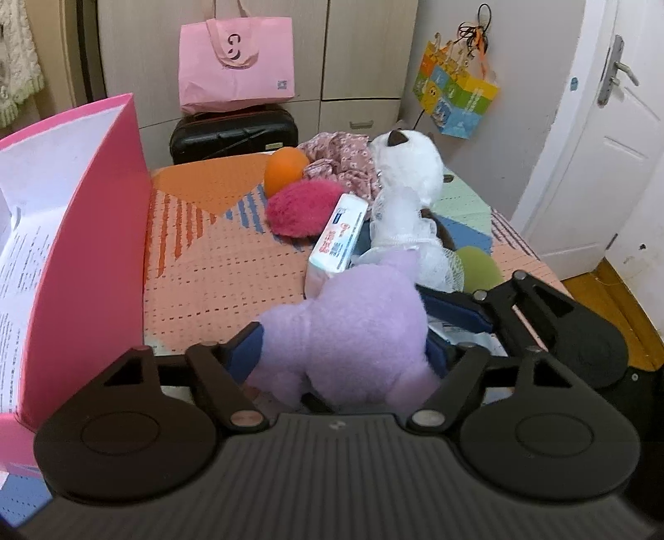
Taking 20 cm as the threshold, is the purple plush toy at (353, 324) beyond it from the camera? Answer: no
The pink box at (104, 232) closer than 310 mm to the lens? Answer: yes
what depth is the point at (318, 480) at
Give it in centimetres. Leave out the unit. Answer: 4.3
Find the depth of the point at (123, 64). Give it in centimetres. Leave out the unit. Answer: 58.6
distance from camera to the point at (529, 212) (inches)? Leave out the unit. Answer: 28.9
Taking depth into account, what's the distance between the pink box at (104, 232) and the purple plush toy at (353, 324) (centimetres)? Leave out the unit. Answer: 13.8
